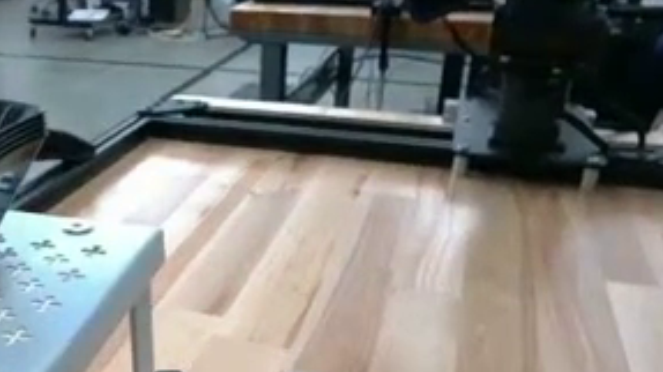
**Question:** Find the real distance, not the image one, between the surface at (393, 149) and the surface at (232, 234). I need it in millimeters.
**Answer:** about 199 mm

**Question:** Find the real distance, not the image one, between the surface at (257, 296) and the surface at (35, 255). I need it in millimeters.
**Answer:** about 225 mm

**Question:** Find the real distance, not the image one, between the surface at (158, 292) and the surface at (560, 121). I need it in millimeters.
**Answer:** about 423 mm

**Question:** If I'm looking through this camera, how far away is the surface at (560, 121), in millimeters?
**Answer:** about 705 mm

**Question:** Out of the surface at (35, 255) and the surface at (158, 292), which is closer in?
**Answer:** the surface at (35, 255)

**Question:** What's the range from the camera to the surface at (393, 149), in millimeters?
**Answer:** about 648 mm

